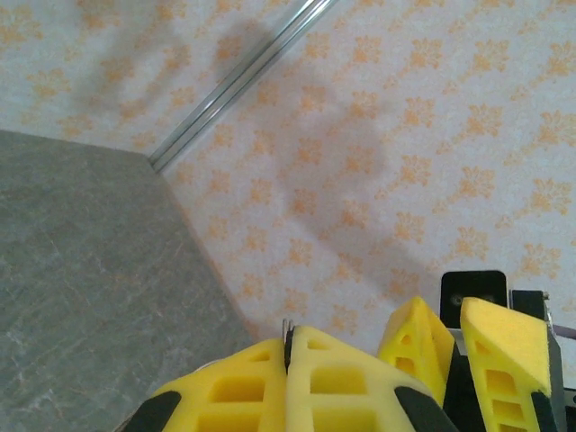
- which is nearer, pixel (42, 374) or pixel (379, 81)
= pixel (42, 374)
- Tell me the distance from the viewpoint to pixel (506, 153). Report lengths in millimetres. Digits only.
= 520
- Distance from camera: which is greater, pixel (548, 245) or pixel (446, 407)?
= pixel (548, 245)
